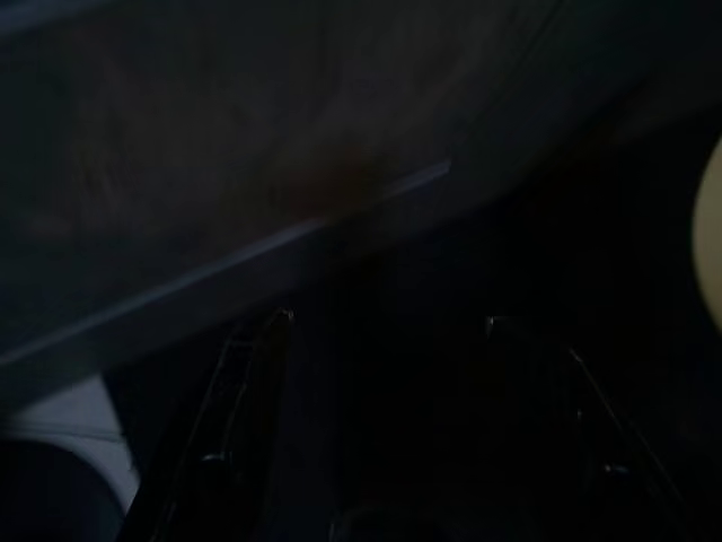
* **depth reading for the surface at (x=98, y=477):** 0.600 m.
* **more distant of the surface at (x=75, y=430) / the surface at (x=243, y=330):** The surface at (x=75, y=430).
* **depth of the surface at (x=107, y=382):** 0.616 m.
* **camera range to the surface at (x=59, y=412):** 0.608 m.
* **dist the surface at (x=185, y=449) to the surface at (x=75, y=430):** 0.677 m.
